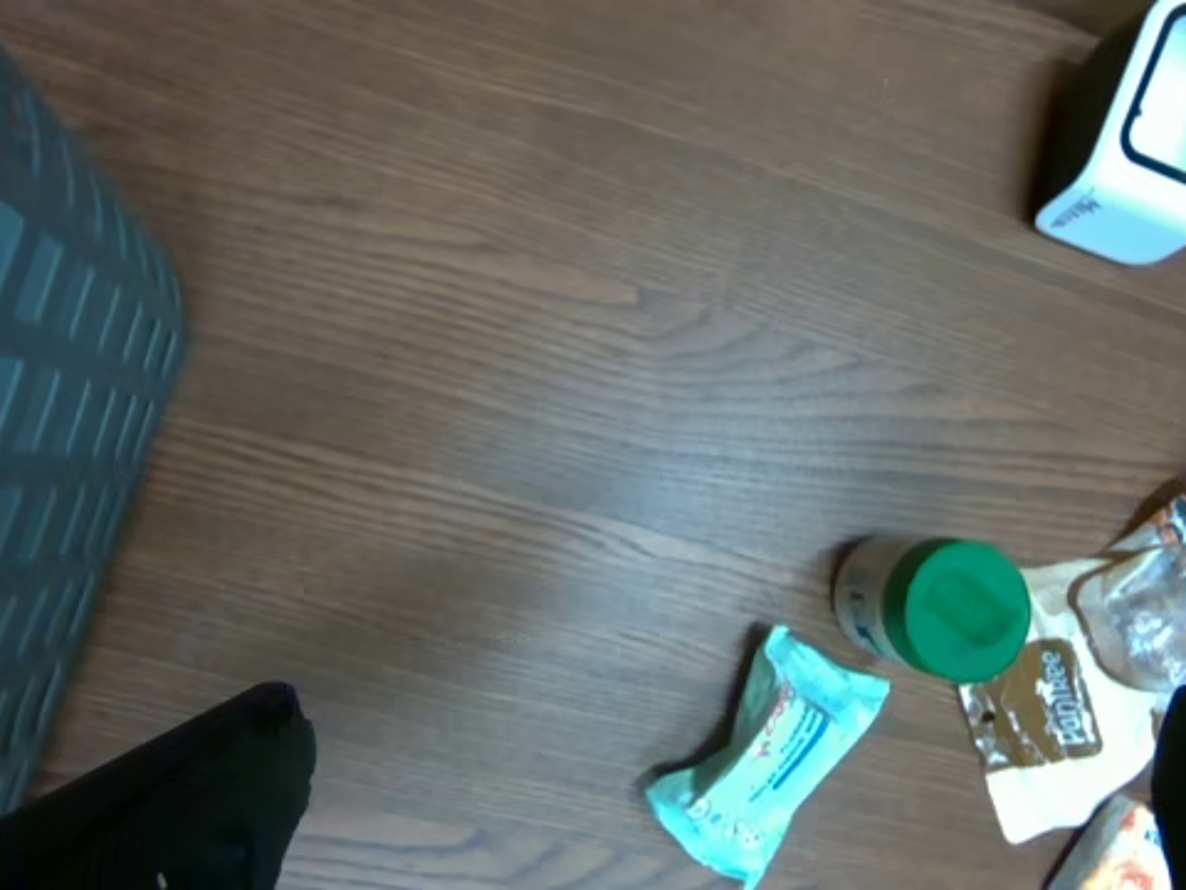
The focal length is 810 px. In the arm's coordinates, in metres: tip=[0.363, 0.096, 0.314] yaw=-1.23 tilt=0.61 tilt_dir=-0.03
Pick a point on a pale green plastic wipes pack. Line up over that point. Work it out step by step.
Pale green plastic wipes pack: pixel (725, 802)
Spot straight below the gripper: (540, 575)
Offset right in the picture ~ 0.088 m
Offset up in the picture ~ -0.107 m
Picture right, in the arm's axes = (cos(yaw), sin(yaw)) = (cos(-1.23), sin(-1.23)) = (0.334, -0.942)
Picture up, in the arm's axes = (-sin(yaw), cos(yaw)) = (0.942, 0.334)
Move = offset right * picture right + offset up * picture up = 0.088 * (0.334, -0.942) + (-0.107) * (0.942, 0.334) = (-0.071, -0.119) m
Target = tip + move = (0.363, 0.096) + (-0.071, -0.119) = (0.292, -0.023) m
Length of the move = sqrt((-0.071)**2 + (-0.119)**2) = 0.139 m
Already lined up (within 0.02 m)? 0.139 >= 0.02, so no
